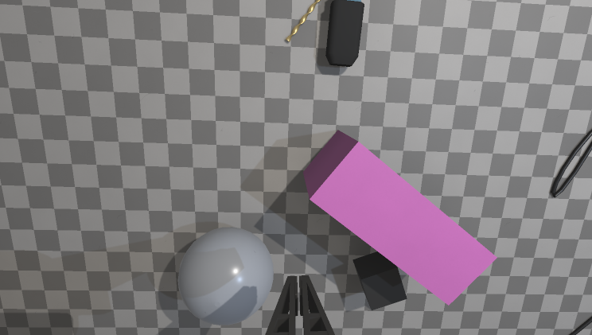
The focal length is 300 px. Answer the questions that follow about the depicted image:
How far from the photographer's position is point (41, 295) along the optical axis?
0.253 metres

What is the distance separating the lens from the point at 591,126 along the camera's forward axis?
0.236m

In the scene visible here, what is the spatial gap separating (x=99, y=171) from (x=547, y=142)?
35.2cm

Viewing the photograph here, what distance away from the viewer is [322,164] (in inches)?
7.87

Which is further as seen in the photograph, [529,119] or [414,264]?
[529,119]

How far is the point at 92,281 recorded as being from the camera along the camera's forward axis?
25.2 cm

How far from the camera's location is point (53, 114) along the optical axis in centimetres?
22.1

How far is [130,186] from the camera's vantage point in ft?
0.771

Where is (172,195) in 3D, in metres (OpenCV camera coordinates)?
(-0.097, 0.022, 0.238)

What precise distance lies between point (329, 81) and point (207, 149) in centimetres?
10.6

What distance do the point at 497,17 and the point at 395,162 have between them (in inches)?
4.96

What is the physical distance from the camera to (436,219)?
0.177 m

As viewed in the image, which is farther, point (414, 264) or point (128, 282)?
point (128, 282)

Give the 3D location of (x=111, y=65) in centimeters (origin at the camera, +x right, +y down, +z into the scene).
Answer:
(-13.1, -7.3, 21.5)

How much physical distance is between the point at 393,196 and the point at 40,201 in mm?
264

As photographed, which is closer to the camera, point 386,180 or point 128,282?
point 386,180

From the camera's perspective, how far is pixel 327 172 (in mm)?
178
